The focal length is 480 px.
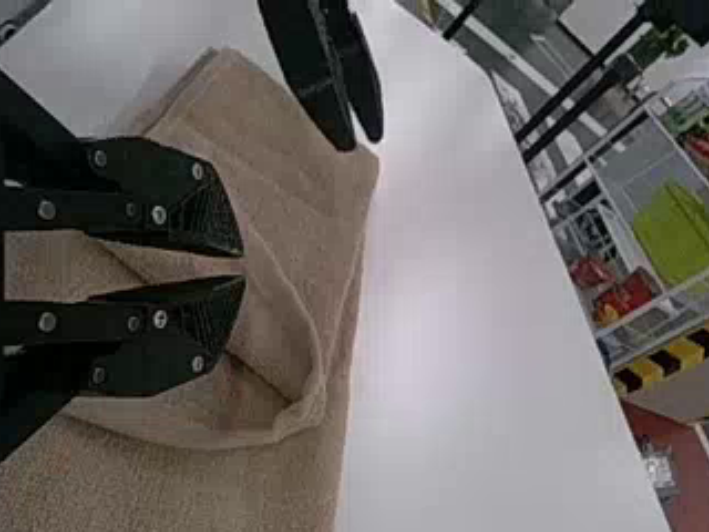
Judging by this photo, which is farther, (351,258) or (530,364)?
(530,364)

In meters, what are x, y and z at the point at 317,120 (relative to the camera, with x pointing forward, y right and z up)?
(0.272, -0.020, 0.081)

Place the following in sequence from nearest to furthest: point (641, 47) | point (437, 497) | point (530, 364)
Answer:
1. point (437, 497)
2. point (530, 364)
3. point (641, 47)

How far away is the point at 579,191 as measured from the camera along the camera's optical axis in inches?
105.05

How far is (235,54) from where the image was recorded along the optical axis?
1.384ft

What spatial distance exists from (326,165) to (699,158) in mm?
1628

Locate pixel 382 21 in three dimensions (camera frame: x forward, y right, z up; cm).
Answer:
(76.8, 4.5, 39.4)

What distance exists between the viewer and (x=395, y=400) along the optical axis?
1.057 ft

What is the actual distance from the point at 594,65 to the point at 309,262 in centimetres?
216.9

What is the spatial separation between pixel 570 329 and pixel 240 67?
432mm

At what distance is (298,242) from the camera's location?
0.334 m

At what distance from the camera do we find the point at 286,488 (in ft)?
0.778

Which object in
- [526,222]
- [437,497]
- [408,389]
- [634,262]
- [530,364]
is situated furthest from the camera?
[634,262]

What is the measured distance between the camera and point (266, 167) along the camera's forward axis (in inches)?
14.27

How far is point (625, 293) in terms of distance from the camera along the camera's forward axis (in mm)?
1597

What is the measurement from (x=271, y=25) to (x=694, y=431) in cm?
326.8

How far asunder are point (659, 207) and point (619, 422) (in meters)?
1.364

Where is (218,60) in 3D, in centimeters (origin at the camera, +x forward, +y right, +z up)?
(40.6, -11.1, 16.8)

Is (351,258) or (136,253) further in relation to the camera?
(351,258)

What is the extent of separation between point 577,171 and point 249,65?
6.483ft

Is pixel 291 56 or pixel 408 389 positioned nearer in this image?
pixel 291 56

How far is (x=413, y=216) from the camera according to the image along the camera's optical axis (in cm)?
47.4

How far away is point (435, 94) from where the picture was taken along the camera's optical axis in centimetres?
72.0
